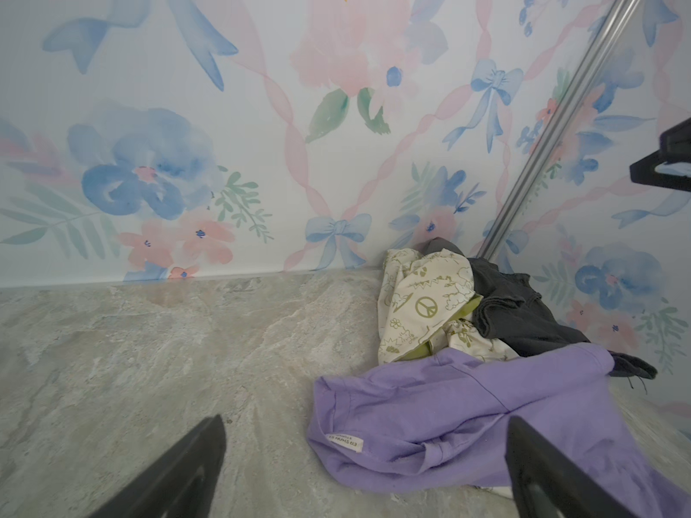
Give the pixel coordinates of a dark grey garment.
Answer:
(519,314)

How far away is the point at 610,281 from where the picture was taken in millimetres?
607

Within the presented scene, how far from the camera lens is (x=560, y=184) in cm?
69.1

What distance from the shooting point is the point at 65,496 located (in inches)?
9.06

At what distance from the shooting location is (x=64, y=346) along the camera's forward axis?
323 millimetres

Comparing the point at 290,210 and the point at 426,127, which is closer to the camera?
the point at 290,210

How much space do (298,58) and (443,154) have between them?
1.111ft

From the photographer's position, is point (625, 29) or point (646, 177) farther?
point (625, 29)

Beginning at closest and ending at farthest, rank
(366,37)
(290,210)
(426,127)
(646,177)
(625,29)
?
(646,177)
(366,37)
(290,210)
(426,127)
(625,29)

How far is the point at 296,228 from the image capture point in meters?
0.53

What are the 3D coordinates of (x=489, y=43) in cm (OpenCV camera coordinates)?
(25.9, -35.9, 51.0)

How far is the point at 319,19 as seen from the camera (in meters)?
0.39

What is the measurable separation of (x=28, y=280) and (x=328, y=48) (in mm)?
474

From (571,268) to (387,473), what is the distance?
0.67m

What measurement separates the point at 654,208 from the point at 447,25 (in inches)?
20.88

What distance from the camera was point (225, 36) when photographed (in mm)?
353

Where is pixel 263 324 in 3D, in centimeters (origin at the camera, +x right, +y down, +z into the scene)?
(-11.5, 8.8, 41.8)

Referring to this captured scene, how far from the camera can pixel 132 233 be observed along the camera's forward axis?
16.29 inches
